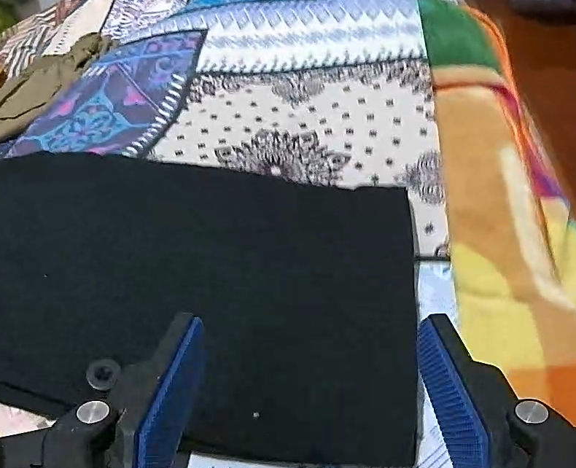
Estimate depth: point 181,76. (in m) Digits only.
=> 0.429
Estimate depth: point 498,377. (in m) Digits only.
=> 0.085
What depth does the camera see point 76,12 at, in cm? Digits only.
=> 75.1
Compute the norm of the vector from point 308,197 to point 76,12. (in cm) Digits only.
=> 75.9
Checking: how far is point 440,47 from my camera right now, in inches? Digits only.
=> 15.5
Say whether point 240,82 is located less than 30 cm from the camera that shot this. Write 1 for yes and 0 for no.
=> 0
